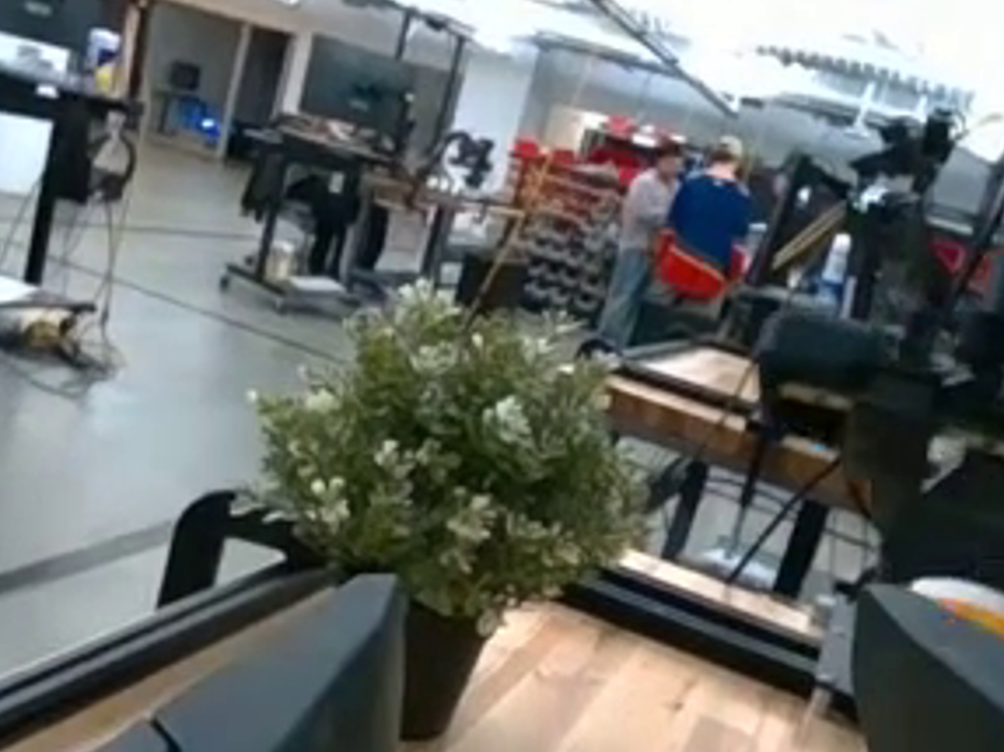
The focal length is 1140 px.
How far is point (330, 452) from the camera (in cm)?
51.1
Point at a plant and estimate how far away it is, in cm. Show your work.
Position in the image: (453, 484)
Opposite edges: (351, 340), (556, 588)
Apparent span = sqrt((556 - 351)^2 + (588 - 340)^2) = 322 px
Physical span: about 15.0 cm
Depth = focal length * physical span / apparent span = 1140 * 15.0 / 322 = 53.1 cm
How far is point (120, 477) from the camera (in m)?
3.108
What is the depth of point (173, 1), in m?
5.012
